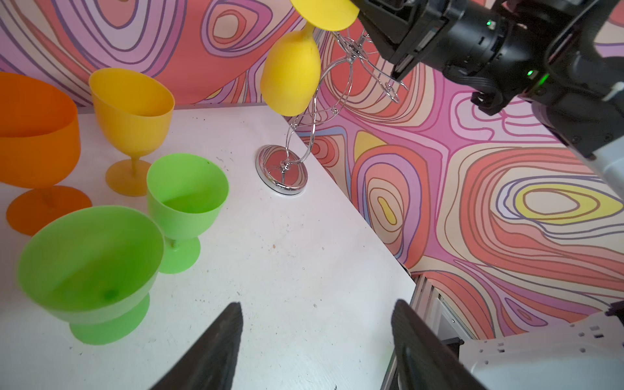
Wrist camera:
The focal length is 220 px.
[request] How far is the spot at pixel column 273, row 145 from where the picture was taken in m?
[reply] approx. 0.609 m
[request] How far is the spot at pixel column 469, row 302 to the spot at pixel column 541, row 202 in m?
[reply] approx. 0.317 m
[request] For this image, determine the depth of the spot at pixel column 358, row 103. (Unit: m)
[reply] approx. 0.650 m
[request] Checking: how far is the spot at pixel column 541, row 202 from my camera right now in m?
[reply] approx. 0.472 m
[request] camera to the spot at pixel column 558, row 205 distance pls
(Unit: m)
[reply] approx. 0.459 m
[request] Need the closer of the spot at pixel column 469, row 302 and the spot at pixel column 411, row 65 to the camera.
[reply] the spot at pixel column 411, row 65
